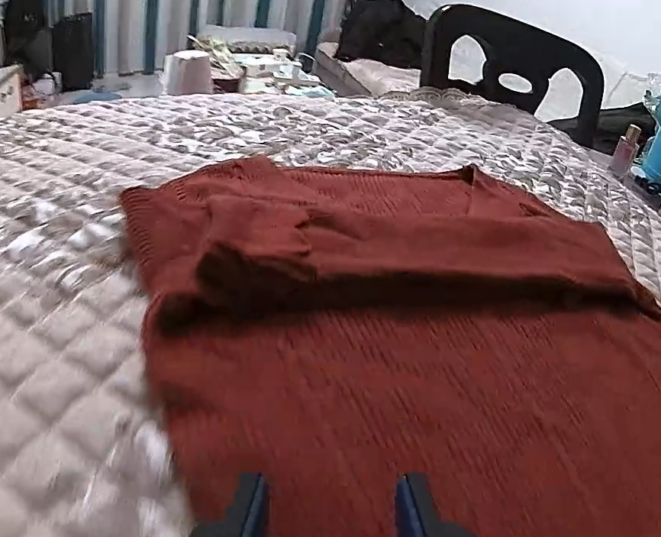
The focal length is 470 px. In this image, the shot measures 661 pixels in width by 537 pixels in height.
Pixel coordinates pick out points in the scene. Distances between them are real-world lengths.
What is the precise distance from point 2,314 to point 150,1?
415.2cm

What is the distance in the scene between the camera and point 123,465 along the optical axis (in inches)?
5.86

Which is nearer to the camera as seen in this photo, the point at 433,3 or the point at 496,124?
the point at 496,124

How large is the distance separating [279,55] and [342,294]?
2222 millimetres

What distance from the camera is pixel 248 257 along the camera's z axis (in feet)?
0.691

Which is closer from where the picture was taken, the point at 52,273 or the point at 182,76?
the point at 52,273

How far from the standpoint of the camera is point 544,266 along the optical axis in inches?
10.65

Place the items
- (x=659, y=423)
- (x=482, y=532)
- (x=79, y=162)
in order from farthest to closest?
1. (x=79, y=162)
2. (x=659, y=423)
3. (x=482, y=532)

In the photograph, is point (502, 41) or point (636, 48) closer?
point (502, 41)

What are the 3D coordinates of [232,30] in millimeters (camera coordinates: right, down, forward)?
(-787, -2012, 3507)

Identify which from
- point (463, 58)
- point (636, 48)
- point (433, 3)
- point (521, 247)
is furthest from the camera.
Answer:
point (433, 3)

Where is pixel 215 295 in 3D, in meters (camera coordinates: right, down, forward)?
(-0.051, 0.011, 0.205)

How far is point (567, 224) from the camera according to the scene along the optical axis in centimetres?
33.6

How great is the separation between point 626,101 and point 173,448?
7.312ft

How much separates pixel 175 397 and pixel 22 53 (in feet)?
12.079

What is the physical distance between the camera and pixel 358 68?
2.728 metres

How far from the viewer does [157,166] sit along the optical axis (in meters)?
0.358

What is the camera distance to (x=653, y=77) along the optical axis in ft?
2.591

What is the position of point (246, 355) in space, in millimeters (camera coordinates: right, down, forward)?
(-35, 36, 191)

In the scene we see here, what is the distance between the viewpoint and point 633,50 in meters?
1.775

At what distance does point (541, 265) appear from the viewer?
27.0 cm

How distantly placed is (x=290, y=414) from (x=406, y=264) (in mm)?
105
